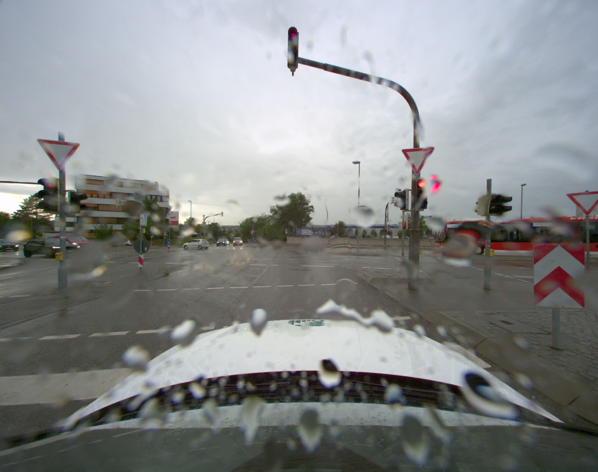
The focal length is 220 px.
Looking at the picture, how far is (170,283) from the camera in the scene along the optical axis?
757 cm

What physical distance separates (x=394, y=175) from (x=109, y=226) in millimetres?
65263

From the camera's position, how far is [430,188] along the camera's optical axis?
6.18 metres

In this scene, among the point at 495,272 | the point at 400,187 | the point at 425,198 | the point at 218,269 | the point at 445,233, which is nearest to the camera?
the point at 495,272

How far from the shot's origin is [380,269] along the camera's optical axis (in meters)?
10.4

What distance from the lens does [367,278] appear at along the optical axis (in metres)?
7.58

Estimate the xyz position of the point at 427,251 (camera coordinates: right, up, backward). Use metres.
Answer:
(12.94, -1.75, -23.22)

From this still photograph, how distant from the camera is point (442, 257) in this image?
16.9m

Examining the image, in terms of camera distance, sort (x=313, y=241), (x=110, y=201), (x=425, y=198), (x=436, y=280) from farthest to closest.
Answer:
(x=110, y=201), (x=313, y=241), (x=436, y=280), (x=425, y=198)

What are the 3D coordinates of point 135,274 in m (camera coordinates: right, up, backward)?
(-6.48, -1.52, -8.64)

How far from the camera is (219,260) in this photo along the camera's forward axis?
52.4 ft

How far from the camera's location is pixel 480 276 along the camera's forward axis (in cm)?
305

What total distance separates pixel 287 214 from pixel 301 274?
4315 cm

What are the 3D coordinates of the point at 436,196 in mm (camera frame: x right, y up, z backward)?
(3674, 1050, -6181)

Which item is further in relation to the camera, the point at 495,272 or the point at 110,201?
the point at 110,201

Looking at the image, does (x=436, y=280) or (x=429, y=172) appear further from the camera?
(x=436, y=280)

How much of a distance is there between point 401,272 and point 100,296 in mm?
9521

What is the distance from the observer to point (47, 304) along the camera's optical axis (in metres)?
5.30

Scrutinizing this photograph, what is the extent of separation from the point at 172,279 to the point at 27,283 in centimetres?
494

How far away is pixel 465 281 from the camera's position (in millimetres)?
7883

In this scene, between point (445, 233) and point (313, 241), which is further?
point (313, 241)

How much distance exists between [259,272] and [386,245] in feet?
83.6

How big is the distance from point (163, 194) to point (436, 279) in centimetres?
7008
